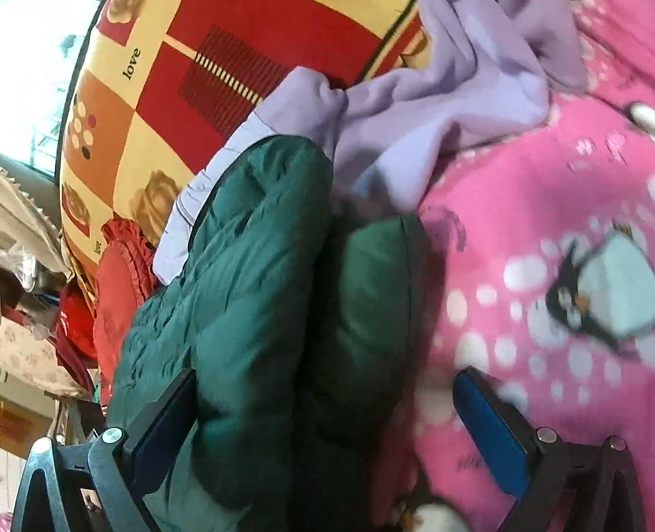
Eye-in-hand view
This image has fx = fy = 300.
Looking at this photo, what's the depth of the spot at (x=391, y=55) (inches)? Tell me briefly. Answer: About 8.6in from the camera.
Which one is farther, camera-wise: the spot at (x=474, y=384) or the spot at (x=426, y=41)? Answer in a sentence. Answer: The spot at (x=426, y=41), it's more distant.
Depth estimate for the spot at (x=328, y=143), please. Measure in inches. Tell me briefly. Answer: Approximately 10.6in.
